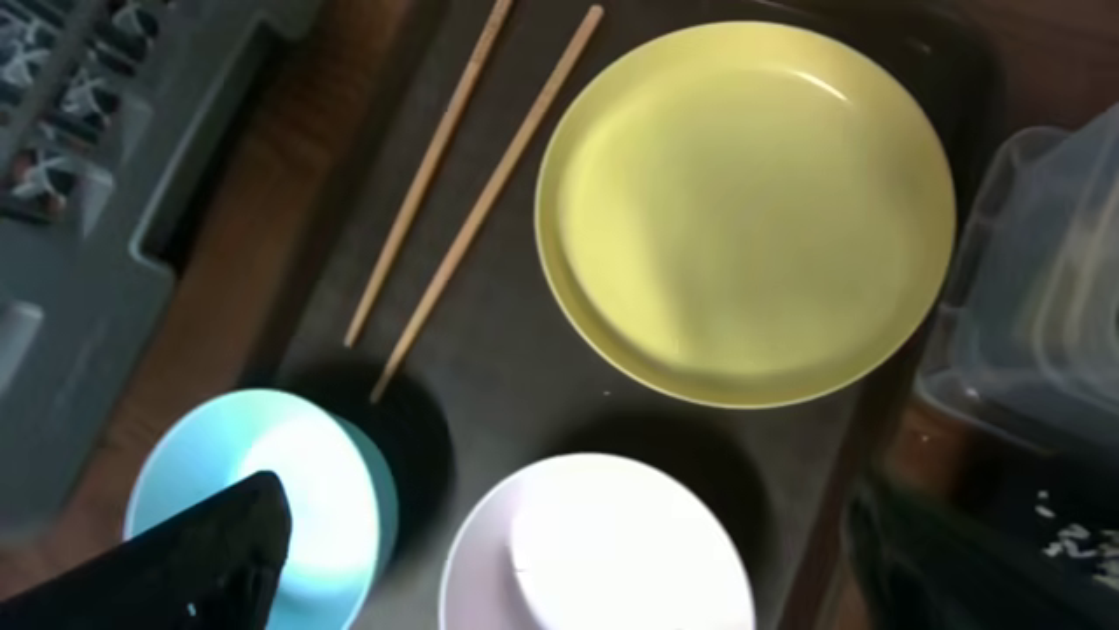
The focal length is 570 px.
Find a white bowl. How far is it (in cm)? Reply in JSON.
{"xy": [591, 550], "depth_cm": 25.5}
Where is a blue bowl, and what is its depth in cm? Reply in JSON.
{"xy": [257, 429], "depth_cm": 27.5}
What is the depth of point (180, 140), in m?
0.295
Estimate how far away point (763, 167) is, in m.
0.278
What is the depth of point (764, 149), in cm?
27.9
